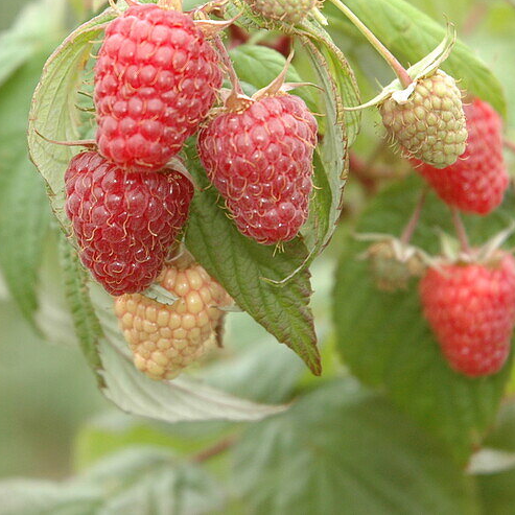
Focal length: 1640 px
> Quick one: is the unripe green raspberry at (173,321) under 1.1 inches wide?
yes
